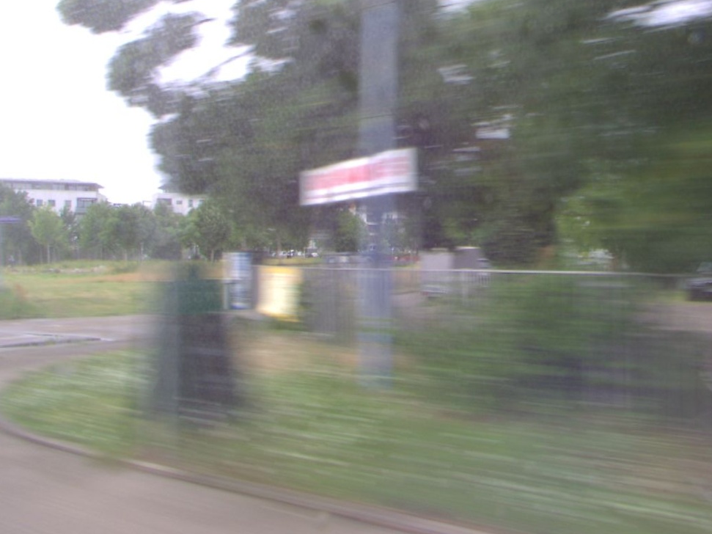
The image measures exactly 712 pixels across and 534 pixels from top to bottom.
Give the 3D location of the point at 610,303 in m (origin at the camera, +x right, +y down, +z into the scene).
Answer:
(2.07, 0.29, 5.67)

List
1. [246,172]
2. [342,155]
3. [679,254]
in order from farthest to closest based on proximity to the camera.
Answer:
[246,172], [342,155], [679,254]

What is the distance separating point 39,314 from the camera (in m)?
23.2

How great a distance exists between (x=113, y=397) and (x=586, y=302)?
4409 millimetres

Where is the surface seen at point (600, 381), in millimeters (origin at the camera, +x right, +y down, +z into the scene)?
(2091, 945, 5971)

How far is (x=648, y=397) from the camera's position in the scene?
20.3 feet

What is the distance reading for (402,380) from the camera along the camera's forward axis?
6.59m

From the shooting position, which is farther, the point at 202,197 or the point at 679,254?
the point at 202,197

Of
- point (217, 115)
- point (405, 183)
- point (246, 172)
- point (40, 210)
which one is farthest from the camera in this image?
point (40, 210)

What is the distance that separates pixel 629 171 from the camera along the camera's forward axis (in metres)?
5.21

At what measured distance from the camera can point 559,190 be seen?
17.8 feet

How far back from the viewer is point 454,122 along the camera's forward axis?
9.62 metres

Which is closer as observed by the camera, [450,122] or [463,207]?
[463,207]

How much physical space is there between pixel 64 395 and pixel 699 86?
6190 millimetres

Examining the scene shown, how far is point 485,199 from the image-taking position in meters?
10.5

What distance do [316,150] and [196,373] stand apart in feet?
17.8

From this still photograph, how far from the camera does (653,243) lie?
4507 millimetres

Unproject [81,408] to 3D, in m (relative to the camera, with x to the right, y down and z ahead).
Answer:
(-2.34, 1.17, 6.49)

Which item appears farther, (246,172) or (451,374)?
(246,172)

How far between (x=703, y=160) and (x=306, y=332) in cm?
766

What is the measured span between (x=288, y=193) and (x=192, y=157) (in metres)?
2.33

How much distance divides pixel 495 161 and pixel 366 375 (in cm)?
359

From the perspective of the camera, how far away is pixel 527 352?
647cm
